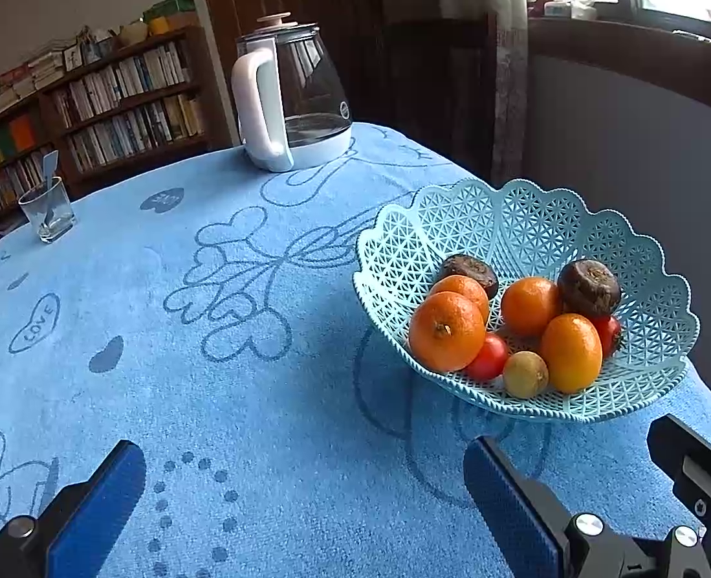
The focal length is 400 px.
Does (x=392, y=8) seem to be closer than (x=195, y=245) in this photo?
No

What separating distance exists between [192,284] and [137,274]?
72 millimetres

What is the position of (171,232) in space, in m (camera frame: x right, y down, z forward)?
(-0.191, -0.063, 0.383)

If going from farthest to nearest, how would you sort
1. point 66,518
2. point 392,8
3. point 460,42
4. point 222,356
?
point 392,8 → point 460,42 → point 222,356 → point 66,518

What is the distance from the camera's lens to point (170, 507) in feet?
0.526

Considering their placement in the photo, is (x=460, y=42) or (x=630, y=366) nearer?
(x=630, y=366)

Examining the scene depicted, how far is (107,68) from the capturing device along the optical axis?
1.365m

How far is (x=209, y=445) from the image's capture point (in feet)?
0.631

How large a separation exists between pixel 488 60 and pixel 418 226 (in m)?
0.947

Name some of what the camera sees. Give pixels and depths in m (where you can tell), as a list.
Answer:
- blue cloth (244, 419): 0.206 m
- glass kettle (292, 96)

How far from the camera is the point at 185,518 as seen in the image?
0.156m

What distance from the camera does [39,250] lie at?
41.0 cm

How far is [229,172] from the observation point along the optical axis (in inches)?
20.08

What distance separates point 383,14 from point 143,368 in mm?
1766

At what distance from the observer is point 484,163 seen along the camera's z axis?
1.123 meters

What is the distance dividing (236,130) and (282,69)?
1553 millimetres

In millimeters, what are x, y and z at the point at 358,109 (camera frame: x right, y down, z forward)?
(36, -879, 1807)

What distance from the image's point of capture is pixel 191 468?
18.1cm
